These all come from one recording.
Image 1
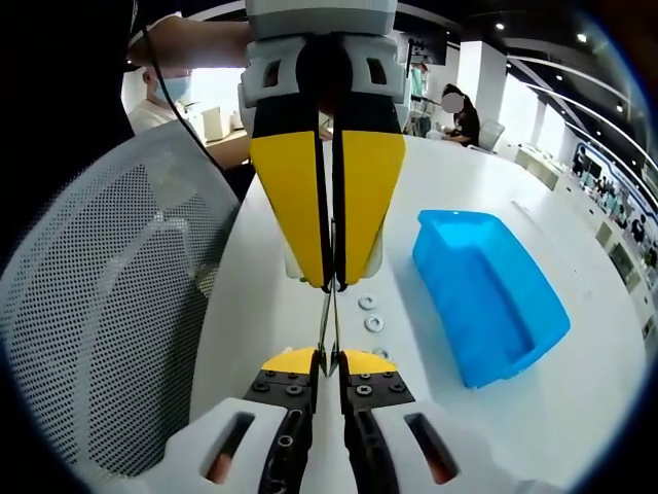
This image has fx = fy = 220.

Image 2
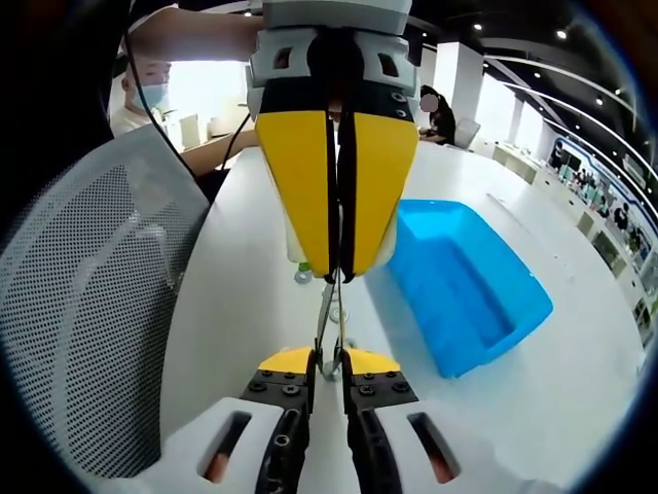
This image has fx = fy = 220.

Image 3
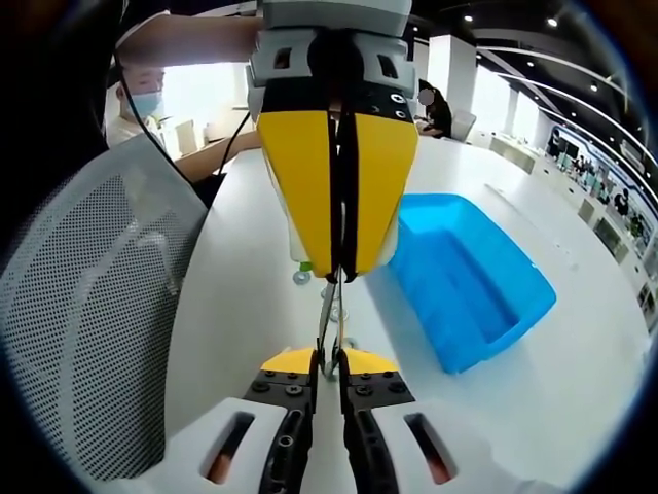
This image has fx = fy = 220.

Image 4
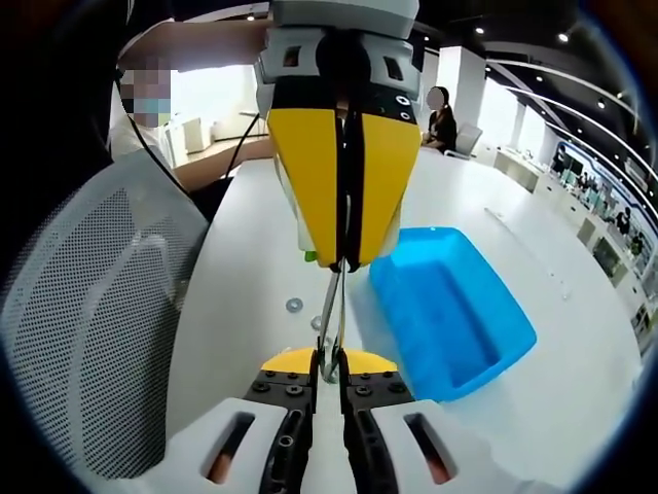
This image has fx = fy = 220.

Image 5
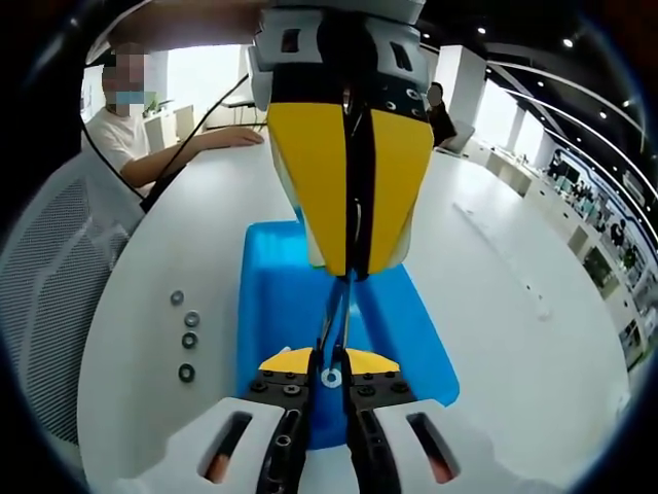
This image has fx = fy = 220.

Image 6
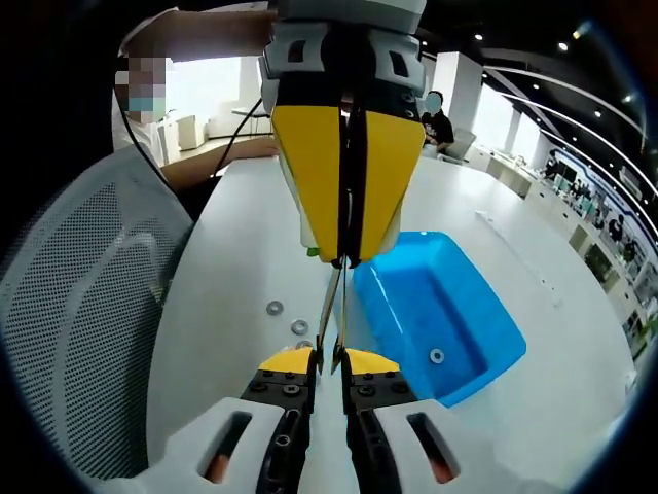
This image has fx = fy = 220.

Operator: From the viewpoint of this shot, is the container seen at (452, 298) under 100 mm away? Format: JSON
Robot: {"result": false}
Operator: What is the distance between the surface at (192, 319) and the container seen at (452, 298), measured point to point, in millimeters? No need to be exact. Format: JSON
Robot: {"result_mm": 267}
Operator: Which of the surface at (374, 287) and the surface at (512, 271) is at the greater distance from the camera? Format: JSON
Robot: {"result": "surface at (512, 271)"}
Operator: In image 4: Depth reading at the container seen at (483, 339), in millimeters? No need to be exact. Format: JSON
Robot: {"result_mm": 171}
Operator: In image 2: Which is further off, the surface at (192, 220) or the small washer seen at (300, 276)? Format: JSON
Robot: {"result": "surface at (192, 220)"}
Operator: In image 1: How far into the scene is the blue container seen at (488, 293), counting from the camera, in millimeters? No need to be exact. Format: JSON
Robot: {"result_mm": 185}
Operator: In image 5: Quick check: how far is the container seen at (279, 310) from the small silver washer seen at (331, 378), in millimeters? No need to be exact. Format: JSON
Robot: {"result_mm": 72}
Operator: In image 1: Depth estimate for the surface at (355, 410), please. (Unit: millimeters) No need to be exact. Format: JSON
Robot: {"result_mm": 61}
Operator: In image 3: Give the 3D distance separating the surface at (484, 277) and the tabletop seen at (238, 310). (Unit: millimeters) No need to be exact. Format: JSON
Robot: {"result_mm": 240}
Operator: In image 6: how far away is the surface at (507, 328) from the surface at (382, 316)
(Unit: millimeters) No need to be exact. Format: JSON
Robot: {"result_mm": 121}
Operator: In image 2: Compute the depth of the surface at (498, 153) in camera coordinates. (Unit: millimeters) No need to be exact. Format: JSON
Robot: {"result_mm": 2068}
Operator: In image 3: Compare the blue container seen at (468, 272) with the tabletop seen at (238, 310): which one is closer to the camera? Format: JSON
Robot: {"result": "tabletop"}
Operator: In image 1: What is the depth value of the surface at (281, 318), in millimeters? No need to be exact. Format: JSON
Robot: {"result_mm": 167}
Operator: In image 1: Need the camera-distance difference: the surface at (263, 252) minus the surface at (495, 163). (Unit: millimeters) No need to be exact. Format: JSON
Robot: {"result_mm": -408}
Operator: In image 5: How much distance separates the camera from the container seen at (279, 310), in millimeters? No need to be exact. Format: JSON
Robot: {"result_mm": 178}
